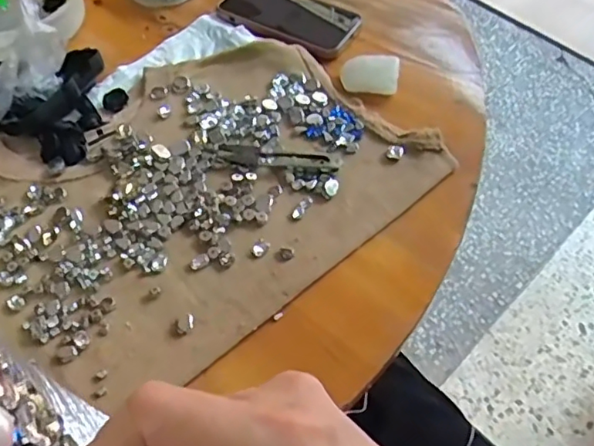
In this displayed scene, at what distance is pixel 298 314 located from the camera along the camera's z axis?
40.8 cm

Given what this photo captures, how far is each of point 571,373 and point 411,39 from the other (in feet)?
2.730

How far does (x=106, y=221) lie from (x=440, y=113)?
1.011 ft

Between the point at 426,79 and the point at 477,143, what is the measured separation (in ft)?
0.281

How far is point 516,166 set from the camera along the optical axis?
141.5 cm

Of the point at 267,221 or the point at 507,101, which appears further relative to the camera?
the point at 507,101

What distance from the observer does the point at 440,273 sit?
0.441 metres

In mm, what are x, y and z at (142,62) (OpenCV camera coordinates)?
(-152, -157, 552)

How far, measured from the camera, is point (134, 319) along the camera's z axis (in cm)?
39.9

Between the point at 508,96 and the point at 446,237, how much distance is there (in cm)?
122.4

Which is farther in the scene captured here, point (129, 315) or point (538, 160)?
point (538, 160)

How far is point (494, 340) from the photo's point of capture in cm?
117.1

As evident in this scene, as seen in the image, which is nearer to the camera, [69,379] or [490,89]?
[69,379]

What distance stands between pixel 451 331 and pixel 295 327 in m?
0.854

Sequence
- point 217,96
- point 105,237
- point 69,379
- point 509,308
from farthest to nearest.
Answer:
point 509,308
point 217,96
point 105,237
point 69,379

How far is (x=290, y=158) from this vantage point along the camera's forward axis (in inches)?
18.69

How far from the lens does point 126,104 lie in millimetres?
516

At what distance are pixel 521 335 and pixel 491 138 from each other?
532 mm

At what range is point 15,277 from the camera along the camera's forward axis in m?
0.414

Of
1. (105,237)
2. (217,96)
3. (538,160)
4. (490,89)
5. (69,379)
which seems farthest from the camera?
(490,89)

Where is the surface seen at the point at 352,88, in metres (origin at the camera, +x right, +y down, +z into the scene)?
(0.052, -0.126, 0.535)

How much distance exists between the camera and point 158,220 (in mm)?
443

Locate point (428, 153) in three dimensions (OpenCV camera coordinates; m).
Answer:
(0.111, -0.059, 0.486)
